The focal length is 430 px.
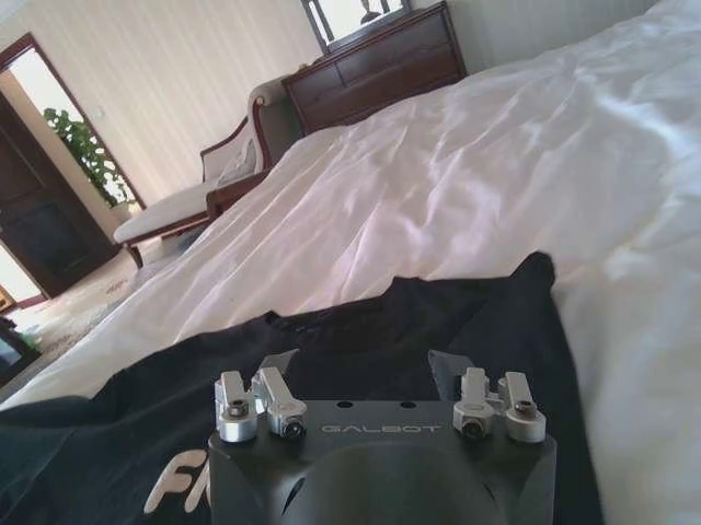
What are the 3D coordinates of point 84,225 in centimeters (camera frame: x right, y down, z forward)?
(-273.9, -42.3, 447.2)

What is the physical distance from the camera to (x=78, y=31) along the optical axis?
3.49 m

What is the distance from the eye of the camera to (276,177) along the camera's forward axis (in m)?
1.15

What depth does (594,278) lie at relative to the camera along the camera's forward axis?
33.8 centimetres

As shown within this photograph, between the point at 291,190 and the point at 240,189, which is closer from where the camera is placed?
the point at 291,190

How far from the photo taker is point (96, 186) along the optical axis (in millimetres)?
4730

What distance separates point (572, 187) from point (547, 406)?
29.6 centimetres

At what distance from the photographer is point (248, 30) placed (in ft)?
10.51

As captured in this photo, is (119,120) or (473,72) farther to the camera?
(119,120)

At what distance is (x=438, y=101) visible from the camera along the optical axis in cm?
119.7

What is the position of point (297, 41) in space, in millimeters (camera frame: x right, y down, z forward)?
(-356, -1680, 3170)

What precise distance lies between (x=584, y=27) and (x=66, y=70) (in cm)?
409.2

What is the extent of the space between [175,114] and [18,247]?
1.90 m

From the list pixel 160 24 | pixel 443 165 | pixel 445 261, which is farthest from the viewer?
pixel 160 24

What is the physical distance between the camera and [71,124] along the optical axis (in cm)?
421.6

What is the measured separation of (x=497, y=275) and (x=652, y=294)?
12.1cm

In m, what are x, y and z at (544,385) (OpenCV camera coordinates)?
(0.119, 0.072, 0.254)

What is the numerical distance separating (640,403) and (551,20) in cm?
327.4

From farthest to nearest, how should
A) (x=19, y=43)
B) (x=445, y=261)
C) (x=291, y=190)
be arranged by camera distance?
(x=19, y=43), (x=291, y=190), (x=445, y=261)

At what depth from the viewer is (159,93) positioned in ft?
11.84

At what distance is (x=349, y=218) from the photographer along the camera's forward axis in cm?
65.2

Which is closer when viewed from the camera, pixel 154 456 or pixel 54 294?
pixel 154 456

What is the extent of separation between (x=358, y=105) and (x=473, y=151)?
7.779 feet
